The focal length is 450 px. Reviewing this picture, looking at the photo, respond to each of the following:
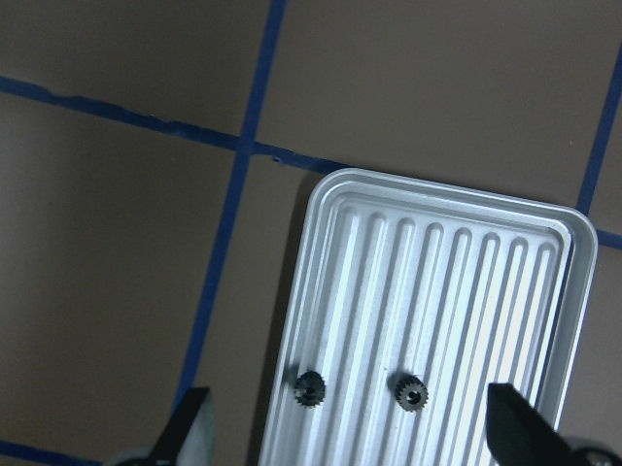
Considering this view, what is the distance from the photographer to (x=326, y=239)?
0.304 meters

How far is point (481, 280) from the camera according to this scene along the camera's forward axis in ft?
1.024

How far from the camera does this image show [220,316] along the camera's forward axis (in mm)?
308

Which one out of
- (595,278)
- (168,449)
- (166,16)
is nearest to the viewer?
(168,449)

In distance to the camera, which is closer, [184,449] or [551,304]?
[184,449]

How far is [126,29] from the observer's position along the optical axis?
29.1cm

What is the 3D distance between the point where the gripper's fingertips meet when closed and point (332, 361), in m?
0.155

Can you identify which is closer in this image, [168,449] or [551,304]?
[168,449]

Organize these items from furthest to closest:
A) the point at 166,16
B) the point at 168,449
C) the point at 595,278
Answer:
the point at 595,278 > the point at 166,16 > the point at 168,449

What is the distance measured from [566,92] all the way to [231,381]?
303 millimetres

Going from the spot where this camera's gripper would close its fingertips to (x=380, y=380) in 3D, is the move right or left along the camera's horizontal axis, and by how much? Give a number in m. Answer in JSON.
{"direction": "right", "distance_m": 0.034}

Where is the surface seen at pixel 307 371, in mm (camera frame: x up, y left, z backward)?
(-98, 6, -311)

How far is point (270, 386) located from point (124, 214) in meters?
0.154

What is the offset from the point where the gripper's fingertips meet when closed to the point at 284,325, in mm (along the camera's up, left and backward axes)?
(-6, 33, -149)

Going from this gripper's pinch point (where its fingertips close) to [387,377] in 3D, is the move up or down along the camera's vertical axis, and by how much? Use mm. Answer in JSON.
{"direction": "down", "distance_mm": 43}

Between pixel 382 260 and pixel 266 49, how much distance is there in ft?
0.528

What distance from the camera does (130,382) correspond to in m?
0.308

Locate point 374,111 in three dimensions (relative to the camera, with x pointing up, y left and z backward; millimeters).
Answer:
(80, -39, -301)

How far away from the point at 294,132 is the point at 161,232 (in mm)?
112

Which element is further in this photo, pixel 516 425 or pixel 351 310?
pixel 351 310

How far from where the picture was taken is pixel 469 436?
0.319 meters

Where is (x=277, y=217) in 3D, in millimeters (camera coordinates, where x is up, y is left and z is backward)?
(8, 27, -304)

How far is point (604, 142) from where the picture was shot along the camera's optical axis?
30.9 cm

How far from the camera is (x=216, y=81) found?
296 millimetres

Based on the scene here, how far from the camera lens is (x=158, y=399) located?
310 millimetres

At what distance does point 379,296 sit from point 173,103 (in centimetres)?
18.9

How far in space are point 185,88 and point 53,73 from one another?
8.5cm
